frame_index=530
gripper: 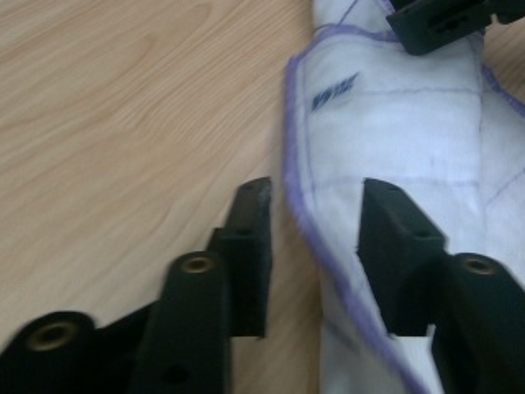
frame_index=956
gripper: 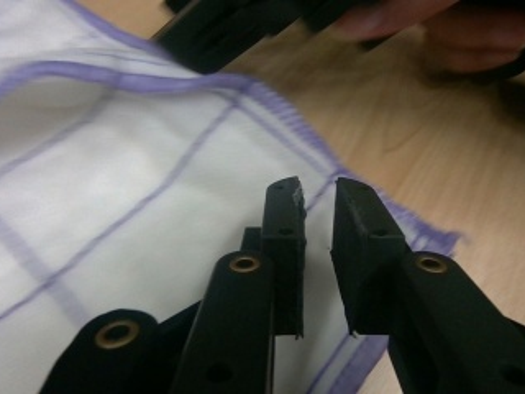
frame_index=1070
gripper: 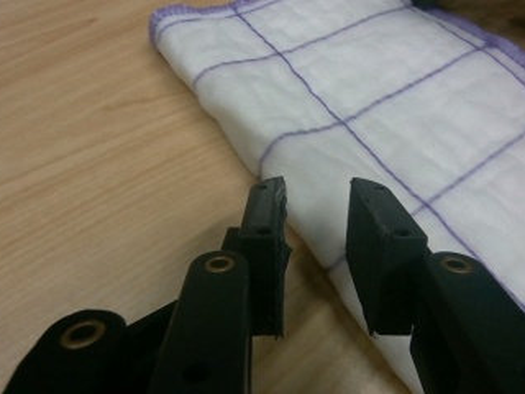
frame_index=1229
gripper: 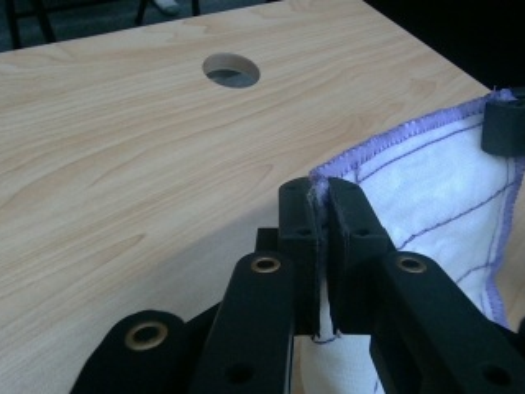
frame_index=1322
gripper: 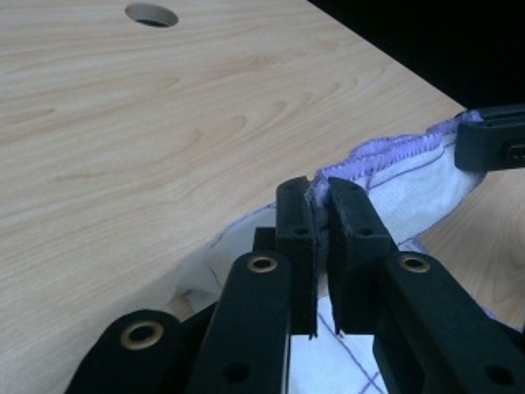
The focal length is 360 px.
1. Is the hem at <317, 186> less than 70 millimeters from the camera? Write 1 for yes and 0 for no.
0
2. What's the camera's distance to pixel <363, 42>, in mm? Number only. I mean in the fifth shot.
462
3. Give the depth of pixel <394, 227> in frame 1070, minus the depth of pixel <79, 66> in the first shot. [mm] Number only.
-131
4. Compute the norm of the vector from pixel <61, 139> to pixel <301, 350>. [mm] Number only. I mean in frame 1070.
121
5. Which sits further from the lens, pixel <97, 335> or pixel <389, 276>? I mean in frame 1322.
pixel <97, 335>
